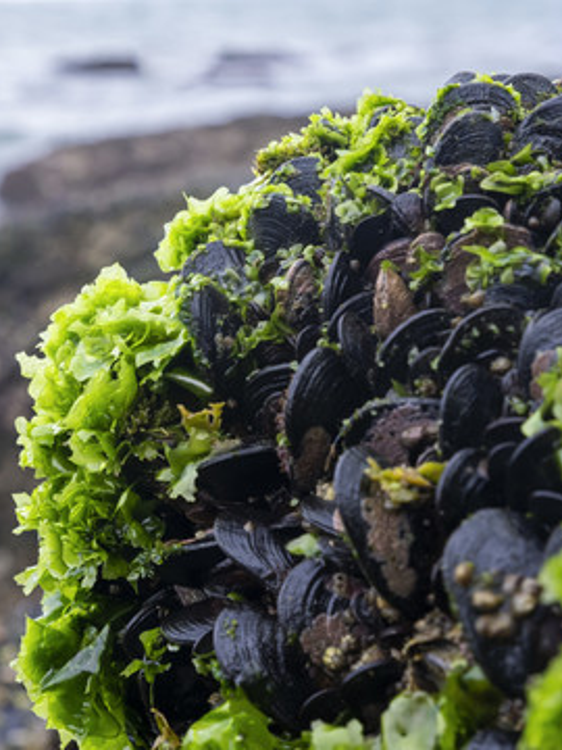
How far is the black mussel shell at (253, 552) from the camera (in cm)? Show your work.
Edge pixels: (217, 518), (287, 573)
Physical size ~ 3.1 cm
Apparent size = sqrt((287 - 217)**2 + (573 - 518)**2) = 89 px
Focal length ~ 1850 px
Depth = focal length * physical size / apparent size = 1850 * 3.1 / 89 = 64.4 cm
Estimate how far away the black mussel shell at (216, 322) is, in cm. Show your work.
Edge pixels: (201, 286), (224, 368)
Physical size ~ 3.1 cm
Apparent size = sqrt((224 - 201)**2 + (368 - 286)**2) = 85 px
Depth = focal length * physical size / apparent size = 1850 * 3.1 / 85 = 67.5 cm
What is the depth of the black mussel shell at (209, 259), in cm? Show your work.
Edge pixels: (182, 267), (245, 257)
Physical size ~ 2.3 cm
Apparent size = sqrt((245 - 182)**2 + (267 - 257)**2) = 64 px
Depth = focal length * physical size / apparent size = 1850 * 2.3 / 64 = 66.5 cm
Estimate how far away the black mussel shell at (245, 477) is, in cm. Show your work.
Edge pixels: (197, 489), (280, 461)
Physical size ~ 3.1 cm
Apparent size = sqrt((280 - 197)**2 + (489 - 461)**2) = 88 px
Depth = focal length * physical size / apparent size = 1850 * 3.1 / 88 = 65.2 cm
